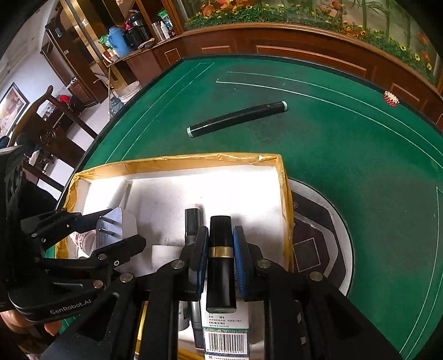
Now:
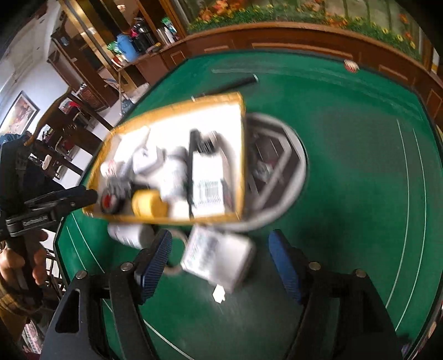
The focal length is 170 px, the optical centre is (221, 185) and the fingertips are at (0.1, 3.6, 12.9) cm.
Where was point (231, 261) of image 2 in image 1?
out of view
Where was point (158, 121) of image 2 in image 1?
[142, 173]
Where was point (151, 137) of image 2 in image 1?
[131, 193]
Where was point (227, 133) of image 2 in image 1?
[256, 219]
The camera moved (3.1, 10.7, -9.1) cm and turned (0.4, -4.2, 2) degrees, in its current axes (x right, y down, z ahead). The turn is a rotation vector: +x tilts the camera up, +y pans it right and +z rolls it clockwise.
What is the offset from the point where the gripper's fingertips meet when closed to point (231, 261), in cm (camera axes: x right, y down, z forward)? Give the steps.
Match in image 1: out of view, so can't triangulate
Estimated depth ≈ 13.2 cm
Right of the camera ≈ 0.9 cm
Down from the camera ≈ 6.3 cm
Offset = (right, down, depth) − fingertips = (0.9, 6.3, 13.2) − (0.1, 3.6, 12.9) = (0.8, 2.7, 0.3) cm
Between the fingers? no
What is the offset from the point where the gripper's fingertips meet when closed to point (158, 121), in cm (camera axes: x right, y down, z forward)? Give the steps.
Match in image 1: (142, 173)
Lens distortion: too large to triangulate
Estimated depth ≈ 28.2 cm
Right of the camera ≈ -11.5 cm
Down from the camera ≈ -11.8 cm
Offset = (right, down, depth) − fingertips = (-11.5, -11.8, 28.2) − (0.1, 3.6, 12.9) = (-11.6, -15.4, 15.3) cm
Between the fingers? no
